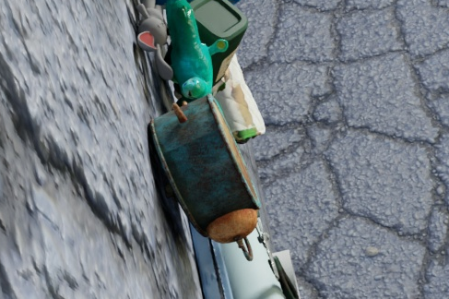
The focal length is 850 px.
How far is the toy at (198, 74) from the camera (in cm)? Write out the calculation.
Edge pixels: (217, 39), (194, 99)
Physical span ≈ 8.1 cm
Span in pixels = √((217 - 194)² + (99 - 39)²) = 64 px
Depth = focal length × physical span / span in pixels = 850 × 8.1 / 64 = 107.6 cm
